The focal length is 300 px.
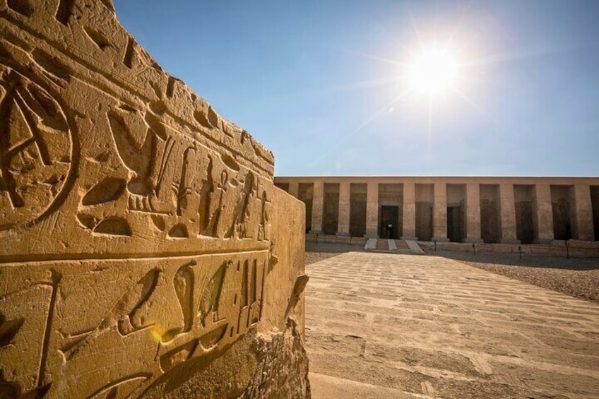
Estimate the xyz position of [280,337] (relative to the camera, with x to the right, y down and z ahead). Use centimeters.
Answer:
(-12, 85, 186)

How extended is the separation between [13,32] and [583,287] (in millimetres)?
9151

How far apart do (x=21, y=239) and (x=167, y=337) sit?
539 millimetres

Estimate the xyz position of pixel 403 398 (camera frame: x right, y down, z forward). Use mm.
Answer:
(699, 1337, 2018)

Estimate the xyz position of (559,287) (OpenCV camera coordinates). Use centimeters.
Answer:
(561, 191, 650)

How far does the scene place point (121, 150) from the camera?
813mm

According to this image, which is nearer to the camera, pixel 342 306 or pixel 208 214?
pixel 208 214

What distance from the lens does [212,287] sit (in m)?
1.18

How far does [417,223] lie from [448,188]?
3364 mm

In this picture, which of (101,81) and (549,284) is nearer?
(101,81)

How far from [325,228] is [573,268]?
15.6 m

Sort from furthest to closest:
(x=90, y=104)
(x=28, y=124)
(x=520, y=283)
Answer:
(x=520, y=283)
(x=90, y=104)
(x=28, y=124)

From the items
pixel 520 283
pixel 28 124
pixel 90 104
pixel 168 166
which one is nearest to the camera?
pixel 28 124

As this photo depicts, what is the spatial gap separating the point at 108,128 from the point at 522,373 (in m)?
3.24

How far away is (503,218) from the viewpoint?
1964 centimetres

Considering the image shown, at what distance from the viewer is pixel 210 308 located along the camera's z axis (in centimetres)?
117

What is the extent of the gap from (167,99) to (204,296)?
0.71m

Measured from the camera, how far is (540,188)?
64.6 feet

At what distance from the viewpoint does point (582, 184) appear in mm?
19266

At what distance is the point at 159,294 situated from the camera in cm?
93

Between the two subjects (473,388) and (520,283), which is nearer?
(473,388)

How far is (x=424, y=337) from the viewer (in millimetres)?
3189

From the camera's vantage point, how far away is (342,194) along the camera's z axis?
22281 millimetres
